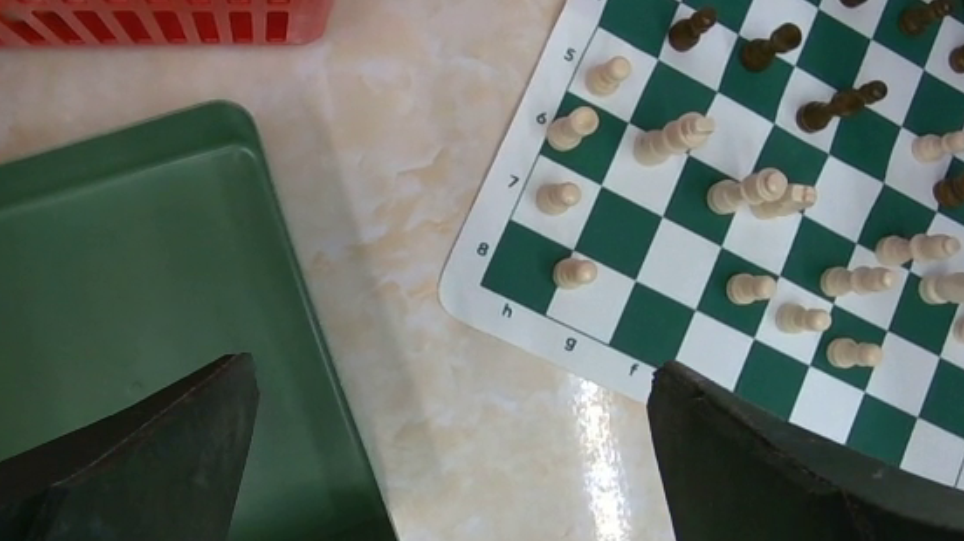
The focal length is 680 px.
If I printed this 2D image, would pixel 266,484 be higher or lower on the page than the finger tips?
Lower
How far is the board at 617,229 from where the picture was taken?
13.9 inches
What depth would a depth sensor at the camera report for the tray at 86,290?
12.2 inches
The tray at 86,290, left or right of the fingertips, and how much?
Left: 6.5 inches
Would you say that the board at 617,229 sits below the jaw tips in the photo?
No
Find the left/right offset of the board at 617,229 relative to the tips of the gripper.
Right: 3.4 inches
